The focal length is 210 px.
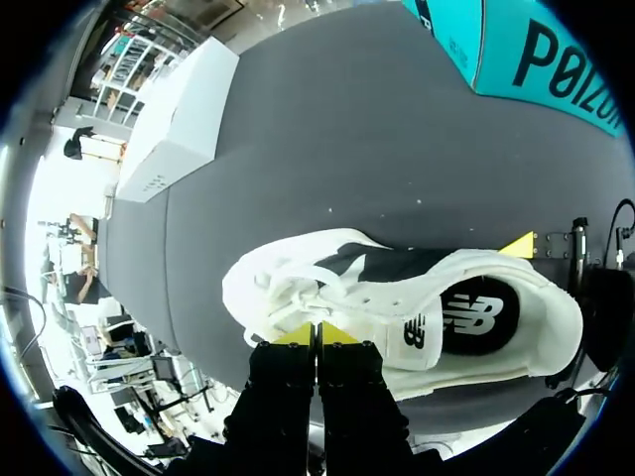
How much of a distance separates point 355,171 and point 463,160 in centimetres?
11.1

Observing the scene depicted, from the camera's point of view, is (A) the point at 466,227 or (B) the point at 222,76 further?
(B) the point at 222,76

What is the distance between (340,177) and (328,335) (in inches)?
6.19

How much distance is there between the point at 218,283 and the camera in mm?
275

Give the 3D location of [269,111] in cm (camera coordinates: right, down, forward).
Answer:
(-7.0, -18.9, 25.1)

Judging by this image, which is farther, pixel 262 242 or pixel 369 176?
pixel 262 242

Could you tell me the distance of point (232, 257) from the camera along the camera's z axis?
10.37 inches

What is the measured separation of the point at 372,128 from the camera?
0.19 meters

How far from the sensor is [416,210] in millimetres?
173

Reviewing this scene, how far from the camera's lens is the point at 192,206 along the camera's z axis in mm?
313

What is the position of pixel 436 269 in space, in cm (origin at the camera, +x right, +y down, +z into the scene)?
(6.2, 1.4, 9.7)

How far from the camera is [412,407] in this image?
159 millimetres

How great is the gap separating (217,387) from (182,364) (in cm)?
40.3

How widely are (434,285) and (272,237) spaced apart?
0.18m

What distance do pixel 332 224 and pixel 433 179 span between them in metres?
0.11

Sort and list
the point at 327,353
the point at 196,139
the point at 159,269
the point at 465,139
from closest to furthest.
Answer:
1. the point at 327,353
2. the point at 465,139
3. the point at 196,139
4. the point at 159,269

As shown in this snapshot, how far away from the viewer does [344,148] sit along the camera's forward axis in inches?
8.00

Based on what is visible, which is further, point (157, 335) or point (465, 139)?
point (157, 335)

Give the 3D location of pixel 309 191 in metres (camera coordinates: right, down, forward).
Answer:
(-0.010, -0.055, 0.219)

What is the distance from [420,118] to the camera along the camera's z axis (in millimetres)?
169

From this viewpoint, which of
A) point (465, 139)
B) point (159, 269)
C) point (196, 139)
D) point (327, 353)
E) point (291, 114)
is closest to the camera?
point (327, 353)

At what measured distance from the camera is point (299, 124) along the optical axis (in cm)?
22.9

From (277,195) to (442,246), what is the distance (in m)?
0.18
